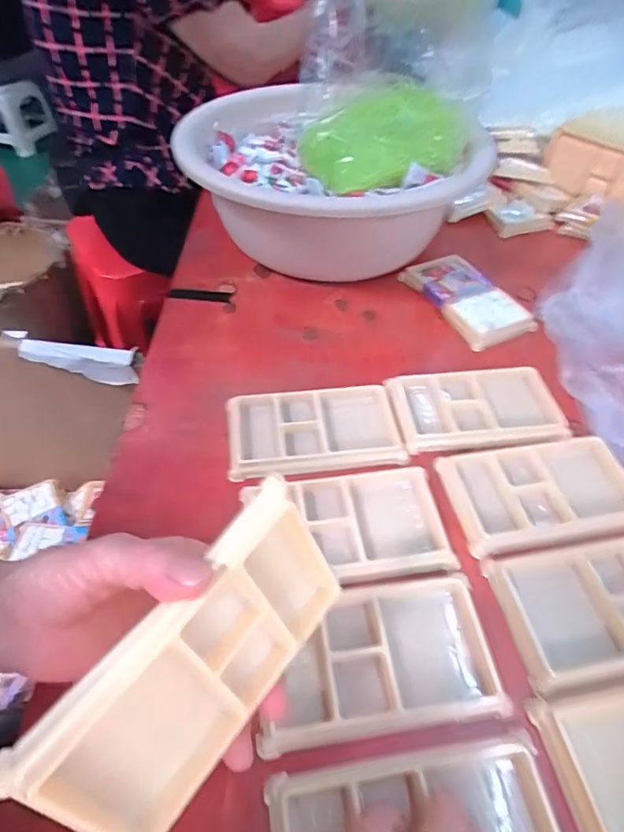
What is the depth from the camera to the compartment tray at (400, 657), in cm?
26.9
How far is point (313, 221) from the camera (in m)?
0.466
